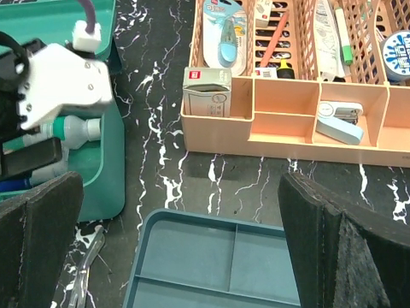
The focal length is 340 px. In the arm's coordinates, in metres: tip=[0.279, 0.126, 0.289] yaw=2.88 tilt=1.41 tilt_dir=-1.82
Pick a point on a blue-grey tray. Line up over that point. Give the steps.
Blue-grey tray: pixel (215, 274)
Where the gripper would land: (202, 274)
Gap right in the picture ~ 0.015 m
Gap up in the picture ~ 0.000 m
Picture right, in the arm's axes = (cos(yaw), sin(yaw)) = (cos(2.88), sin(2.88)) = (-0.966, 0.259)
Picture up, in the arm's axes = (-sin(yaw), cos(yaw)) = (-0.259, -0.966)
Move = gap right * picture right + gap up * picture up = 0.015 * (-0.966, 0.259) + 0.000 * (-0.259, -0.966) = (-0.014, 0.004) m
Target = tip + move = (0.279, 0.126) + (-0.014, 0.004) = (0.265, 0.130) m
Distance to move = sqrt((-0.014)**2 + 0.004**2) = 0.015 m
Lined up to begin with (within 0.02 m)? 0.015 < 0.02, so yes
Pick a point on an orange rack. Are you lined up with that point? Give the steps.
Orange rack: pixel (308, 120)
Where the gripper would land: (202, 274)
Gap right in the picture ~ 0.139 m
Gap up in the picture ~ 0.169 m
Picture right, in the arm's axes = (cos(yaw), sin(yaw)) = (cos(2.88), sin(2.88)) = (-0.966, 0.259)
Picture up, in the arm's axes = (-sin(yaw), cos(yaw)) = (-0.259, -0.966)
Move = gap right * picture right + gap up * picture up = 0.139 * (-0.966, 0.259) + 0.169 * (-0.259, -0.966) = (-0.178, -0.127) m
Target = tip + move = (0.279, 0.126) + (-0.178, -0.127) = (0.101, -0.001) m
Distance to move = sqrt((-0.178)**2 + (-0.127)**2) = 0.219 m
Lined up (within 0.02 m)? 0.219 >= 0.02, so no
